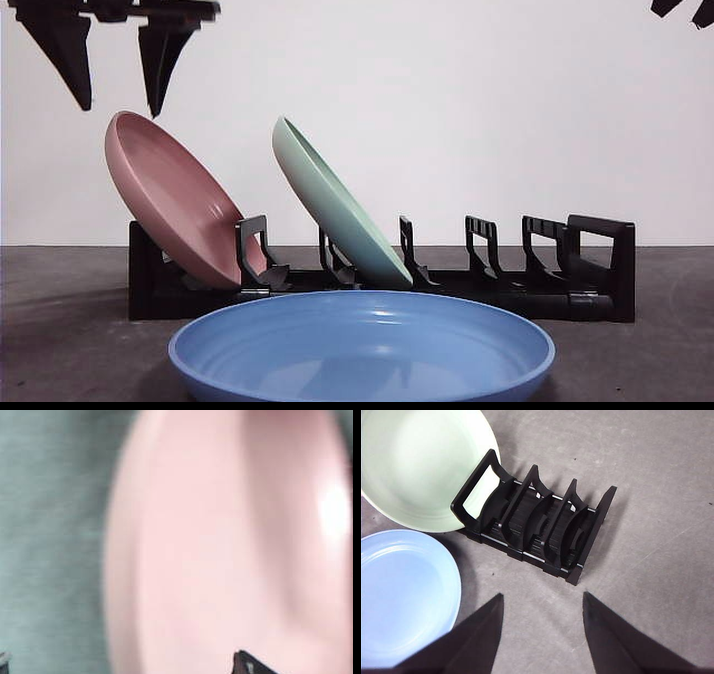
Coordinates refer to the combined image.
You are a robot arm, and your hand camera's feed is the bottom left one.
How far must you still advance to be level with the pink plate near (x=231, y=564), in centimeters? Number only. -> 12.2
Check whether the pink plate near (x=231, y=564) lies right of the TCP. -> yes
